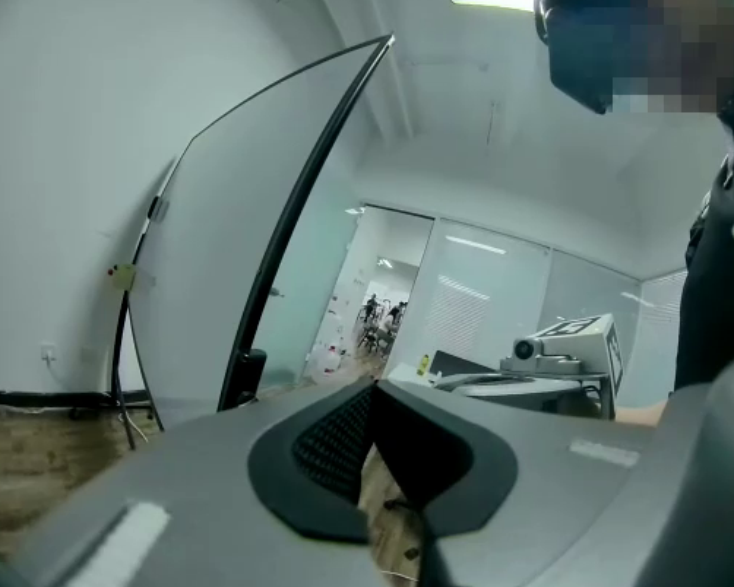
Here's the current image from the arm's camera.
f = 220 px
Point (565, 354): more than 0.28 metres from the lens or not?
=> no
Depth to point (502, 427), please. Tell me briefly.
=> I'd estimate 0.062 metres.
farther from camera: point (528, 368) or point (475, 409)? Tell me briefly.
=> point (528, 368)
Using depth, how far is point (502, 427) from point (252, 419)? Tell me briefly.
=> Approximately 0.086 metres.
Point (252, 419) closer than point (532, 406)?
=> yes
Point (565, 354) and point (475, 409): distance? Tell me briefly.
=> Roughly 0.148 metres in a straight line.
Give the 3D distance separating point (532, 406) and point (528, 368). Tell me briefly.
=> It comes to 0.060 metres.
